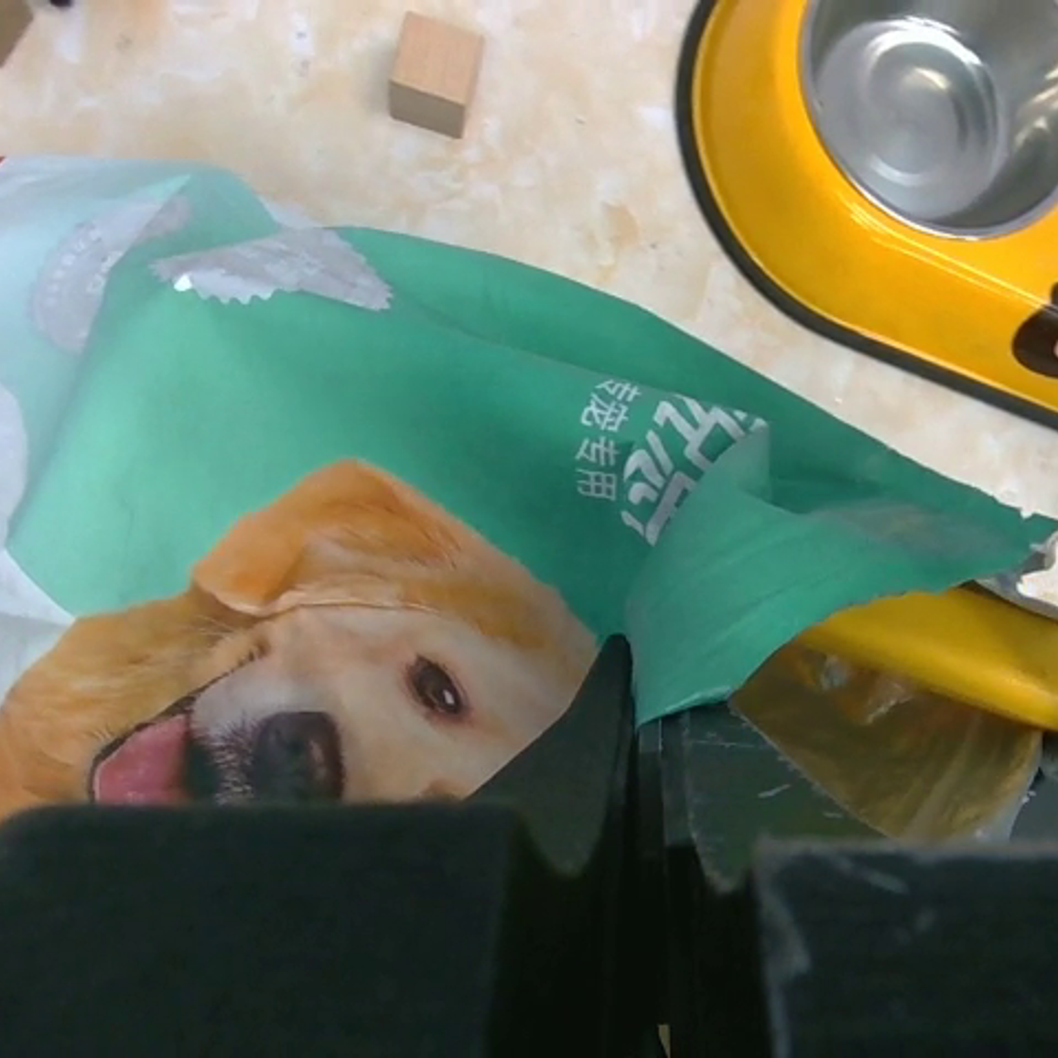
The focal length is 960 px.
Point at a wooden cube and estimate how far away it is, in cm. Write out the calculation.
Location: (441, 49)
Opposite edges: (394, 64), (475, 86)
Size in the image = √((475 − 394)² + (86 − 64)²) = 84 px
Real size ≈ 3.1 cm
Depth = focal length × real size / size in the image = 960 × 3.1 / 84 = 35.4 cm
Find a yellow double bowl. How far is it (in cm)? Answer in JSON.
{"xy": [1026, 192], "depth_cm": 42.3}
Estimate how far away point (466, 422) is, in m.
0.165
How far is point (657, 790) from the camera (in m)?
0.087
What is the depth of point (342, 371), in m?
0.167
